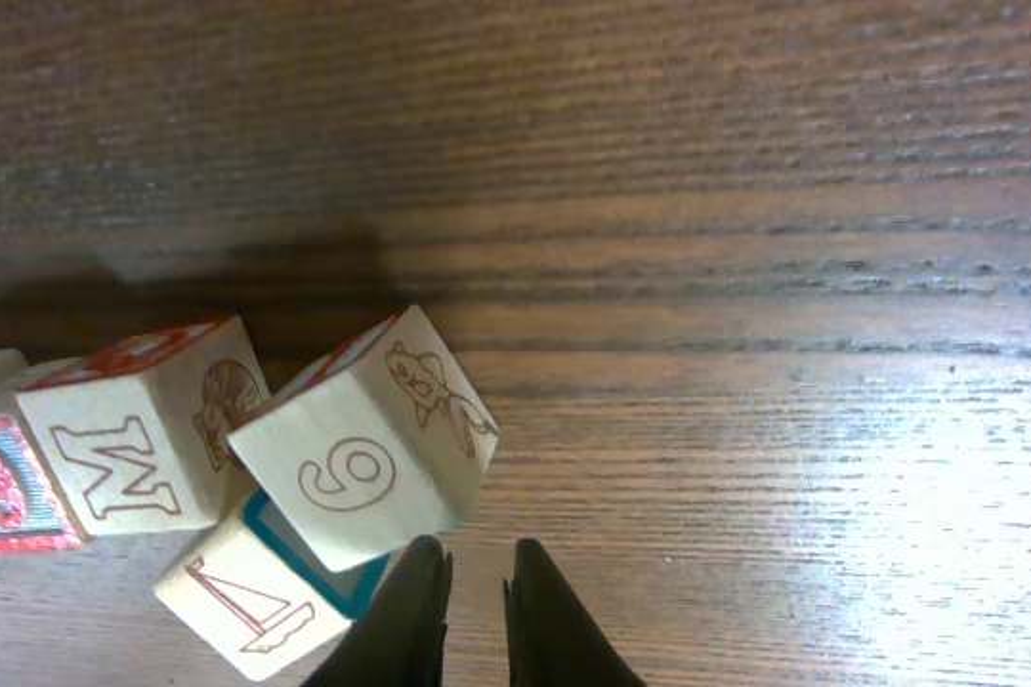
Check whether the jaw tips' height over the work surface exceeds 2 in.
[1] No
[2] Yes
1
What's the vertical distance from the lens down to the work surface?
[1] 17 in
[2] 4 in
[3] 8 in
2
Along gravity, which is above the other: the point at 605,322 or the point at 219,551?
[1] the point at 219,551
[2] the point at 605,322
1
